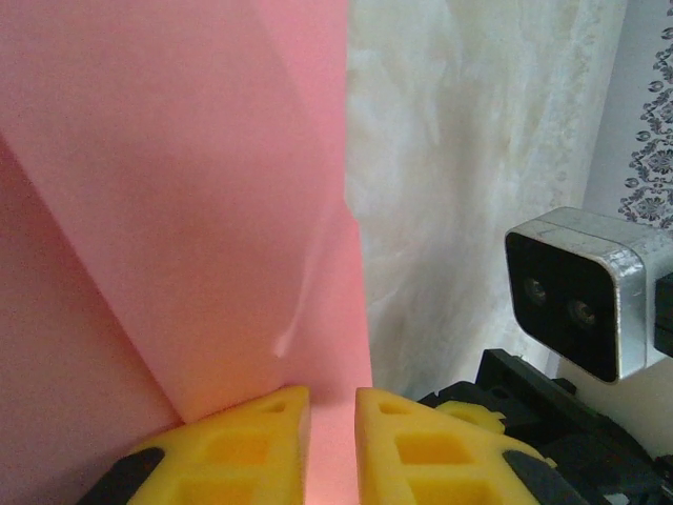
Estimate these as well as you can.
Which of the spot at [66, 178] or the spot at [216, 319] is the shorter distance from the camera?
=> the spot at [66, 178]
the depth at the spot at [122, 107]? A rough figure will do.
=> around 5 centimetres
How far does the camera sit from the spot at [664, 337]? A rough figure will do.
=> around 10 centimetres
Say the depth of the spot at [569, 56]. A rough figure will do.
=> around 27 centimetres
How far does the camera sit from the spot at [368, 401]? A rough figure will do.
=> around 8 centimetres
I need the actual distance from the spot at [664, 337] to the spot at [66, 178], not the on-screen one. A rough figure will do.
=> around 13 centimetres
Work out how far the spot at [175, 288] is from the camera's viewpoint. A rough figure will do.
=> around 6 centimetres
